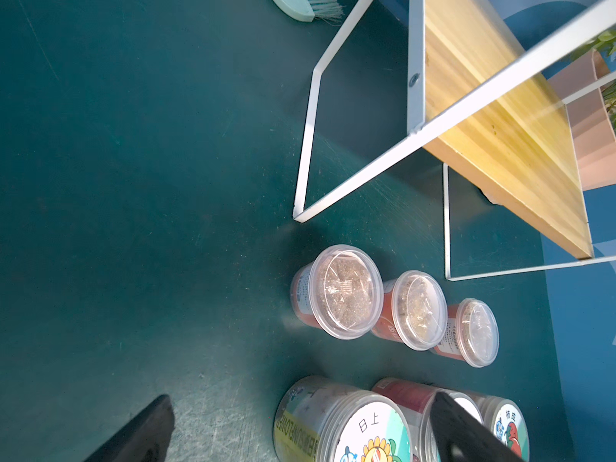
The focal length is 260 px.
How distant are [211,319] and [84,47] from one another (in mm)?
228

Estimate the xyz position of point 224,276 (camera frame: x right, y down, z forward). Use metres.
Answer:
(-0.075, 0.039, 0.227)

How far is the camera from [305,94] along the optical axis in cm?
32.6

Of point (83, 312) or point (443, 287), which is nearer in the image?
point (83, 312)

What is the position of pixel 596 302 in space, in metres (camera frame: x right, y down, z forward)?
(0.618, 0.144, 0.558)

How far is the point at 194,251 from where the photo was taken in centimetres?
21.8

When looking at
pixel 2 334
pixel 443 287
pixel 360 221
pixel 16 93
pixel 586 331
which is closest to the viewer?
pixel 2 334

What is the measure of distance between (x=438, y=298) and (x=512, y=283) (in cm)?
34.9

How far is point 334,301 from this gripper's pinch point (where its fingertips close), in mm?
122

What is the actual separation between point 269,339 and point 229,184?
0.14 metres

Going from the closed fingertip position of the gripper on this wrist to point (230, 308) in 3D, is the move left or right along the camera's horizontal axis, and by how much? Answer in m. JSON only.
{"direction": "left", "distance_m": 0.067}

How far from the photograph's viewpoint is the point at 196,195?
230 millimetres

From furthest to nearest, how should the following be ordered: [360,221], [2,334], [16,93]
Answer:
[360,221], [16,93], [2,334]

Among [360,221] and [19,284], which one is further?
[360,221]

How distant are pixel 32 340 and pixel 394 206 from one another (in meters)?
0.38

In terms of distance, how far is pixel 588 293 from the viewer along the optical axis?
0.57 meters

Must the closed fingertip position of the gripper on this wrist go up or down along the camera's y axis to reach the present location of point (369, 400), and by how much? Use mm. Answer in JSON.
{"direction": "down", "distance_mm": 59}

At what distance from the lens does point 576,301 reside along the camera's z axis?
57.5 cm

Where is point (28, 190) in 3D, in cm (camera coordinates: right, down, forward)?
(-19.0, -2.6, 17.3)

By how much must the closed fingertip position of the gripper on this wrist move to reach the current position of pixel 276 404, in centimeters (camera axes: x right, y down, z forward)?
(-2.7, 9.1, 13.4)

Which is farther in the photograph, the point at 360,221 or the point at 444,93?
the point at 360,221

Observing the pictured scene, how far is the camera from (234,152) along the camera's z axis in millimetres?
259

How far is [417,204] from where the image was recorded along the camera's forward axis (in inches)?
15.64

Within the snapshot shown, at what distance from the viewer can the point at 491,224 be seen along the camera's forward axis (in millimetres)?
508

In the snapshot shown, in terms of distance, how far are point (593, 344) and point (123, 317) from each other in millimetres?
836

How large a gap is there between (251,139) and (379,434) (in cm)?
26.7

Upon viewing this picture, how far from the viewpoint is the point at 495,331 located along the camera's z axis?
331 mm
